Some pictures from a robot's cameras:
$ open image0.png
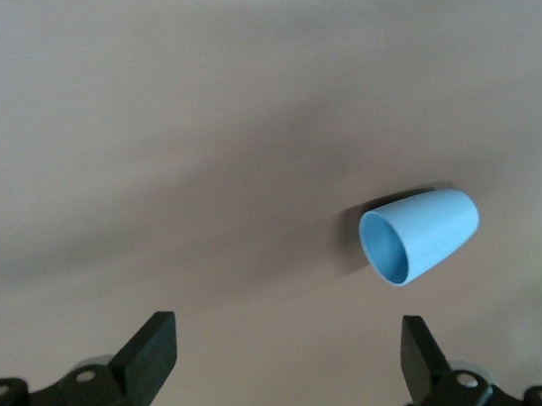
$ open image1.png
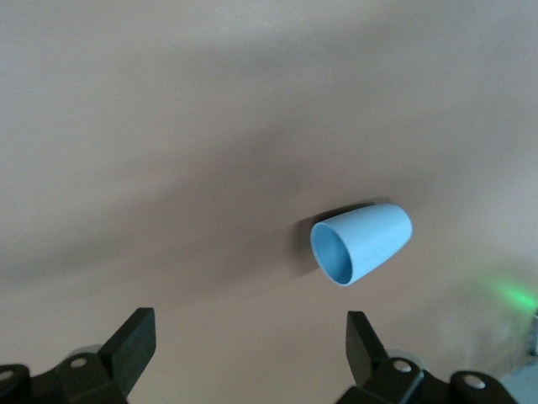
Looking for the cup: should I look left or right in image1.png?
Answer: Right
